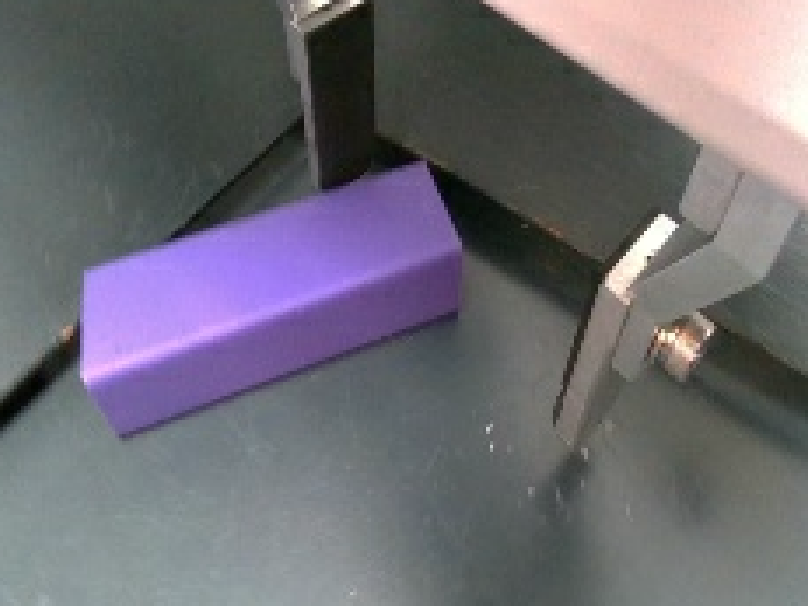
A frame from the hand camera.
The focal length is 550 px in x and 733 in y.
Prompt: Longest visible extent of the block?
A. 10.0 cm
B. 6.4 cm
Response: A.

